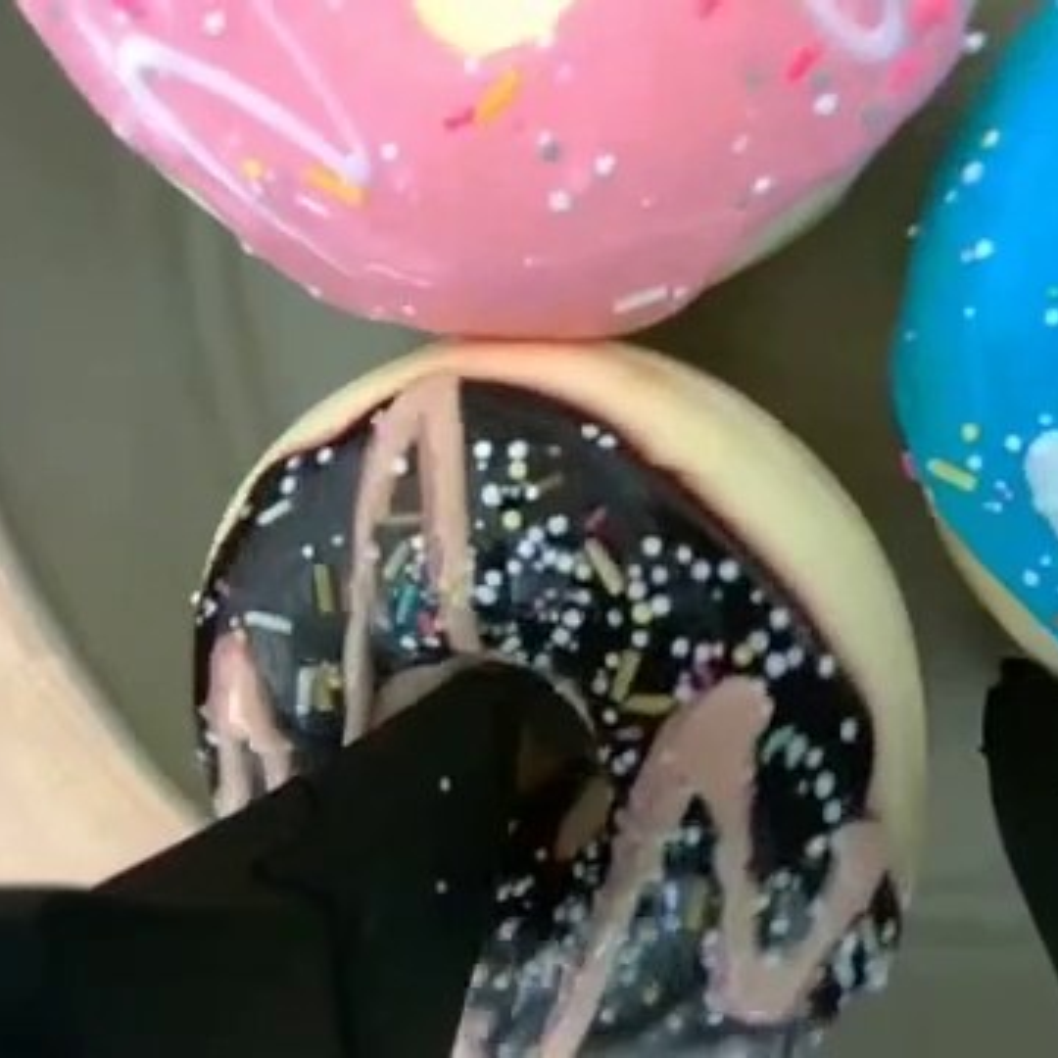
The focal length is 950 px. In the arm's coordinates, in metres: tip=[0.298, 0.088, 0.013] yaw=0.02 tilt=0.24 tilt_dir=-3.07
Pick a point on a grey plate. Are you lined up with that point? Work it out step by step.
Grey plate: at (39, 415)
Where the gripper would land: (749, 695)
Offset right in the image ≈ -0.103 m
Offset up in the image ≈ 0.024 m
Image right, in the arm's axes = (cos(yaw), sin(yaw)) = (cos(0.02), sin(0.02)) = (1.000, 0.020)
Image up, in the arm's axes = (-sin(yaw), cos(yaw)) = (-0.020, 1.000)
Move = offset right × image right + offset up × image up = -0.103 × (1.000, 0.020) + 0.024 × (-0.020, 1.000) = (-0.103, 0.022) m
Target = tip + move = (0.298, 0.088) + (-0.103, 0.022) = (0.195, 0.110) m
Distance to move = √((-0.103)² + 0.022²) = 0.105 m
Lined up (within 0.02 m)? 0.105 ≥ 0.02, so no
